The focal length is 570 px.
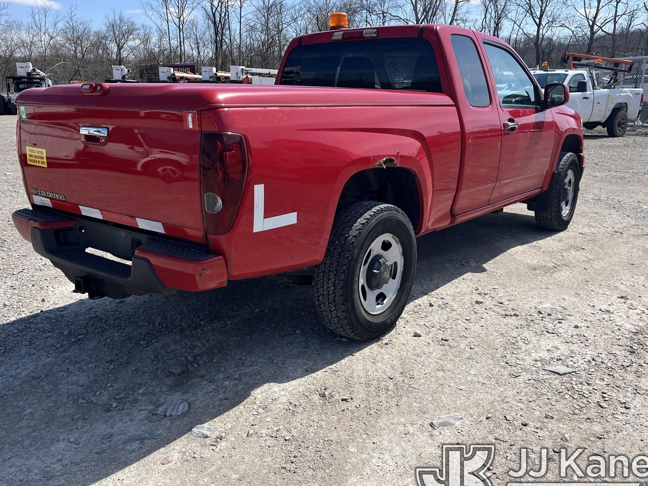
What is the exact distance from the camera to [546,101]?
5.34 m

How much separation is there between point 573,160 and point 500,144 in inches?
76.8

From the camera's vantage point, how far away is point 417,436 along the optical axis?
274cm

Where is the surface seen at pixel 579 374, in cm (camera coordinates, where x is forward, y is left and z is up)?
(330, -147, -76)

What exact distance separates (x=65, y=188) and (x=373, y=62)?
251 centimetres

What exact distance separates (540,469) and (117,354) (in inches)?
96.5

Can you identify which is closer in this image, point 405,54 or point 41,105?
point 41,105

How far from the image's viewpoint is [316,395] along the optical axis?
3079 millimetres

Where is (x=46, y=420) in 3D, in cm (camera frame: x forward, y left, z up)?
(284, 140, -89)

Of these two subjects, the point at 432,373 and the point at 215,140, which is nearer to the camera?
the point at 215,140

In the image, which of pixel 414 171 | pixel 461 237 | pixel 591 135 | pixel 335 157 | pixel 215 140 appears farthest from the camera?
pixel 591 135

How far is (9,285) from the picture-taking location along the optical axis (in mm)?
4583

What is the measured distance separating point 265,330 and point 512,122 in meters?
2.71

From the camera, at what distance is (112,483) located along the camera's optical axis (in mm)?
2414

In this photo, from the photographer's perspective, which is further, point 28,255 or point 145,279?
point 28,255

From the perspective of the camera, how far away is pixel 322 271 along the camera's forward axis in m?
3.30

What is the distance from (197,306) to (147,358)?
2.52 feet

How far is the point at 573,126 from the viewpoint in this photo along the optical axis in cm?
614

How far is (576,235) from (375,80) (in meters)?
3.19

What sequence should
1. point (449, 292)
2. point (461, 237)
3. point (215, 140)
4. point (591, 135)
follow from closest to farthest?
point (215, 140) < point (449, 292) < point (461, 237) < point (591, 135)

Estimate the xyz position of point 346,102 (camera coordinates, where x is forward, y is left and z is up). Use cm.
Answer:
(317, -12, 78)

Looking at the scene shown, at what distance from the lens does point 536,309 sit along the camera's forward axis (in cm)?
422

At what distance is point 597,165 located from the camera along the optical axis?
462 inches
